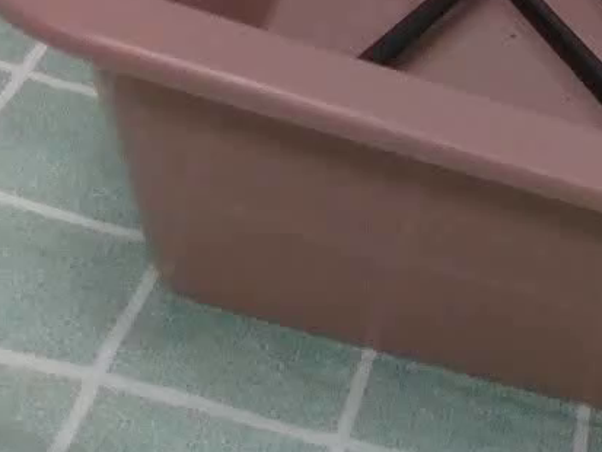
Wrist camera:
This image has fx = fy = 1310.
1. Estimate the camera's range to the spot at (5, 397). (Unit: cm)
roughly 25.6 centimetres
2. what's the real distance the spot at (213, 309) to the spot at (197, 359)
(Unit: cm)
roughly 1.3 centimetres
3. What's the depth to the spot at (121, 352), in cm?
roughly 26.6 centimetres
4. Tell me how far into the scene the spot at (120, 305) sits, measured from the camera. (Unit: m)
roughly 0.275 metres
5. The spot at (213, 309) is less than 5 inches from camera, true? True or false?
false
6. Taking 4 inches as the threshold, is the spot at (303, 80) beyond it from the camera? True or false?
true
